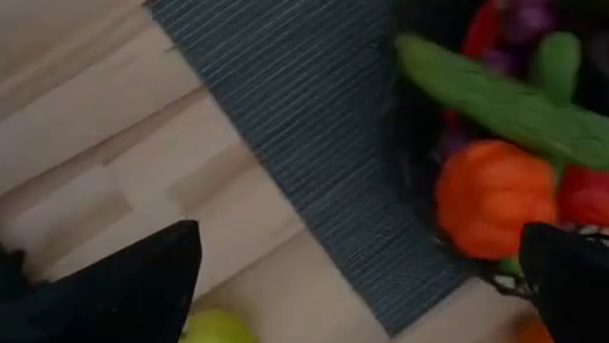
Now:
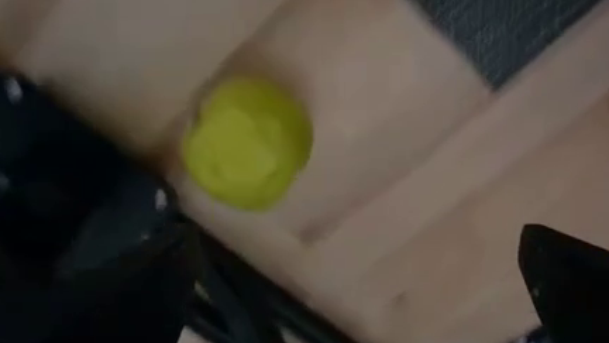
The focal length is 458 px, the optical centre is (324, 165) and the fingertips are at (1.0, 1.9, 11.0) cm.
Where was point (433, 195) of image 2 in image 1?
out of view
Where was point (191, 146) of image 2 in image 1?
out of view
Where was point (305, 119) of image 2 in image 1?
out of view
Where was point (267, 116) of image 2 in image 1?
out of view
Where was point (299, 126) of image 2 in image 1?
out of view
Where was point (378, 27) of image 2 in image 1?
[315, 285]
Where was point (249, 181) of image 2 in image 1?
out of view
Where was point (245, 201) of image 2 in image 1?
out of view
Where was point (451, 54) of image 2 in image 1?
[364, 310]
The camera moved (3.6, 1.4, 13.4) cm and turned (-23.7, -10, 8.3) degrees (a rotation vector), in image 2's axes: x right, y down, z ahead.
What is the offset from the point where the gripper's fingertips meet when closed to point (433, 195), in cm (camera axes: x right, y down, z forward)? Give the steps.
In image 1: out of view, so can't triangulate
Estimated depth ≈ 33.1 cm
Right of the camera = (x − centre x) × depth / focal length = (433 − 324) × 33.1 / 458 = 7.9 cm
Down from the camera = (y − centre y) × depth / focal length = (195 − 165) × 33.1 / 458 = 2.2 cm
Offset = (right, down, depth) − fingertips = (7.9, 2.2, 33.1) − (1.0, 1.9, 11.0) = (6.9, 0.3, 22.1) cm
Between the fingers? no
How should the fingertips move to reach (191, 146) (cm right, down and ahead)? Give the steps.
In image 1: out of view, so can't triangulate
Estimated depth ≈ 24.9 cm
Right of the camera = (x − centre x) × depth / focal length = (191 − 324) × 24.9 / 458 = -7.2 cm
Down from the camera = (y − centre y) × depth / focal length = (146 − 165) × 24.9 / 458 = -1.0 cm
Offset = (right, down, depth) − fingertips = (-7.2, -1.0, 24.9) − (1.0, 1.9, 11.0) = (-8.2, -2.9, 13.9) cm
Between the fingers? no
